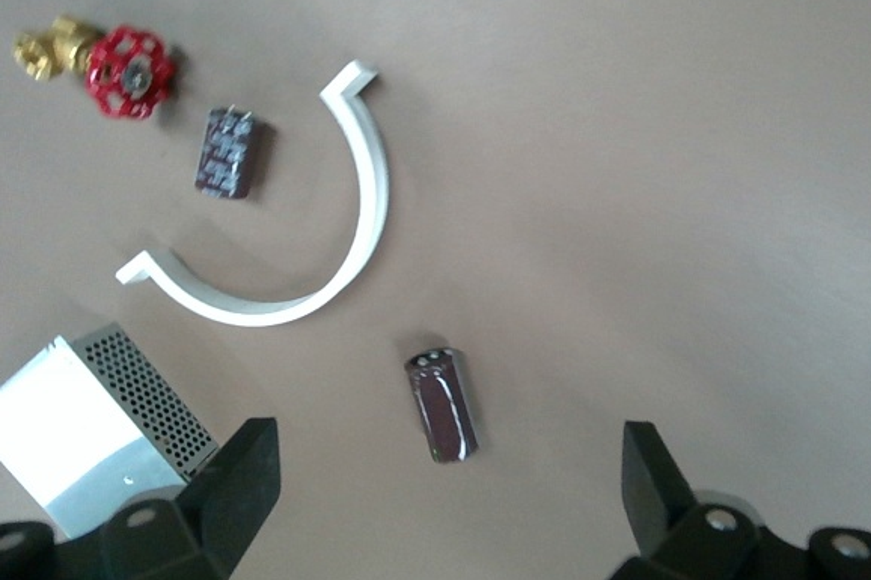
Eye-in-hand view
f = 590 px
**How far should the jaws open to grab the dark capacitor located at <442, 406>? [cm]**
2.8 centimeters.

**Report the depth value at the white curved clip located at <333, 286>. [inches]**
13.2 inches.

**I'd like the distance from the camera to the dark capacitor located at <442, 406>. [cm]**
34.0 centimeters.

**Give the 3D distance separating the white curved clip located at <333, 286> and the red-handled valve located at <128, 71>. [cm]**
15.8 centimeters.

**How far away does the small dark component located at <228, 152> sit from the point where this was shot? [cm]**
32.3 centimeters.

